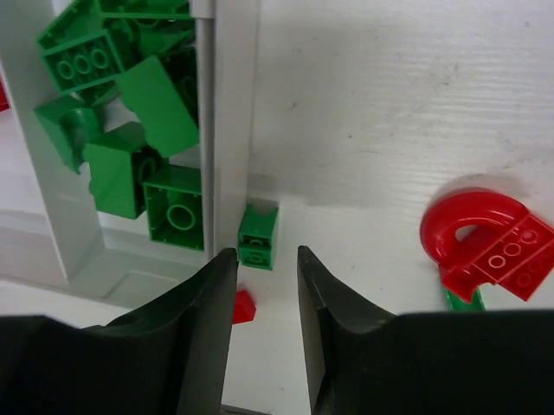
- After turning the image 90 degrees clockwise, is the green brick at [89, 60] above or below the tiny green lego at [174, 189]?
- above
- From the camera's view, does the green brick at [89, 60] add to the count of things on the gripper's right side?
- no
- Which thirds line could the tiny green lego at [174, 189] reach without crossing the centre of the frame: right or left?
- left
